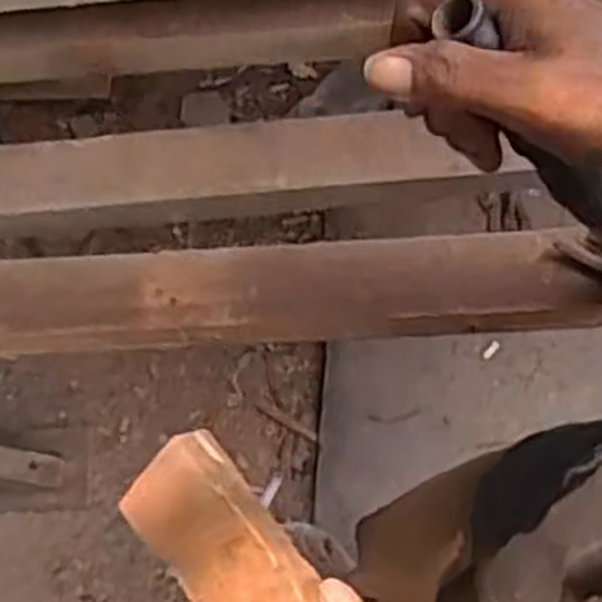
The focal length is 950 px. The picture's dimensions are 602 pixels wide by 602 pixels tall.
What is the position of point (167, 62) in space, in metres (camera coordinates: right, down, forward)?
(-0.107, -0.192, 0.749)

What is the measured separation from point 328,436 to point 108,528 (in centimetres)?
33.8

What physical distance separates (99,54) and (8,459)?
2.437 ft

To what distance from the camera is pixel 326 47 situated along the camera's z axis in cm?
74.7

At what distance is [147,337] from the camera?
64.9 centimetres

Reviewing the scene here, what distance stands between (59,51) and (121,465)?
805 millimetres

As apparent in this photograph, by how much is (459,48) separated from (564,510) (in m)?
0.302

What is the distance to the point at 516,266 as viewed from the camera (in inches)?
25.70

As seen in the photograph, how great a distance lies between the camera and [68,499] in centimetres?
137.6

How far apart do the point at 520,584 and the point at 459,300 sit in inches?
7.14

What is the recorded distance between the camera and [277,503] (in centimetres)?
136.0

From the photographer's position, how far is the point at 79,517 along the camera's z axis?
4.498 feet

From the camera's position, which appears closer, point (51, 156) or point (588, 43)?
point (588, 43)

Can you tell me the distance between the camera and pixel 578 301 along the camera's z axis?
0.632 m

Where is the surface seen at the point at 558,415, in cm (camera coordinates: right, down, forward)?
(37.3, 16.5, 140.9)

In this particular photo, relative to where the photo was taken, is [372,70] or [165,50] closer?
[372,70]

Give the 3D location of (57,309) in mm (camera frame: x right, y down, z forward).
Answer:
(-166, 5, 647)

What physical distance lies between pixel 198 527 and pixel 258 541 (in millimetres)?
36

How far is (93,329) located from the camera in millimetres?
643

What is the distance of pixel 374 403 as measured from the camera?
142.6cm
